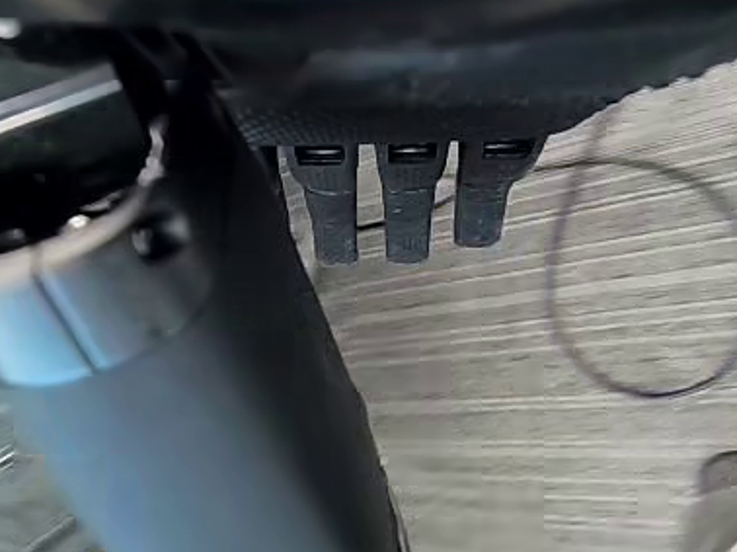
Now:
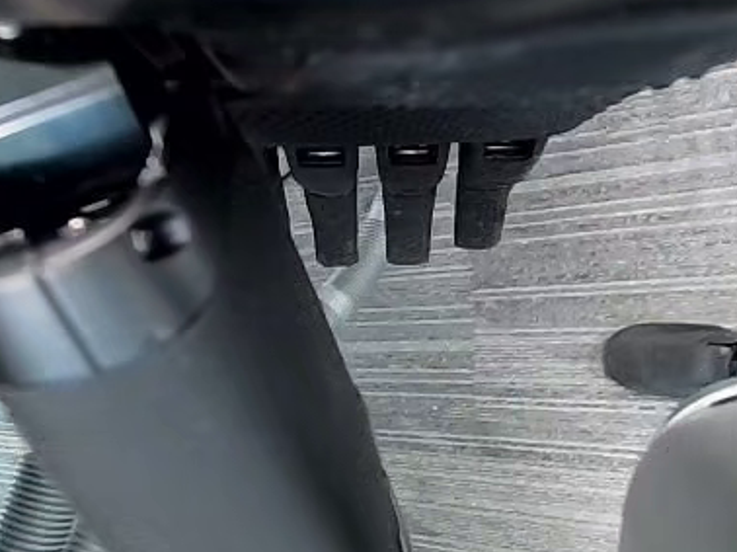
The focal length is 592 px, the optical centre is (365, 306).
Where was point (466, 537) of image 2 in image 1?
out of view
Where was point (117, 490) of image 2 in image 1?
on the gripper
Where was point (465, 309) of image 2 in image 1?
hidden
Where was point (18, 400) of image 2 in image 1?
on the gripper
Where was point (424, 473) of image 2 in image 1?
out of view
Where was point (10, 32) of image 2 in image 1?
on the gripper
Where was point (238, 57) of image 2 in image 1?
on the gripper
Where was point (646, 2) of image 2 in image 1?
on the gripper
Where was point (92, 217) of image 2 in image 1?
on the gripper
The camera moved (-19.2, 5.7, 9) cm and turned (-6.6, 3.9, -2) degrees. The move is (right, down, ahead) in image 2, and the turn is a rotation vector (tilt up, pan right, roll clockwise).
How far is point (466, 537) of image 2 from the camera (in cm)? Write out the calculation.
In image 1: out of view, so can't triangulate
Estimated depth: about 65.4 cm
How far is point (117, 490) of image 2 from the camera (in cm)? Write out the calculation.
In image 1: it moves with the camera, so can't triangulate
Estimated depth: about 5.5 cm
